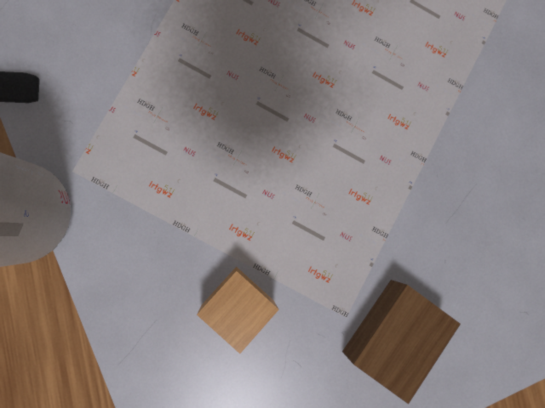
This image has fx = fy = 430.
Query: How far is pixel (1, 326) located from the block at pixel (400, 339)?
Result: 255 mm
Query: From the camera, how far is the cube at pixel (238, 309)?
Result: 258 mm
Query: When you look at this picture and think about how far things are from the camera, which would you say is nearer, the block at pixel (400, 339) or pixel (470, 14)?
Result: The block at pixel (400, 339)
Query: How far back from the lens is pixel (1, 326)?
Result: 279 mm
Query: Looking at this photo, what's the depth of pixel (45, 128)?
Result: 290 mm
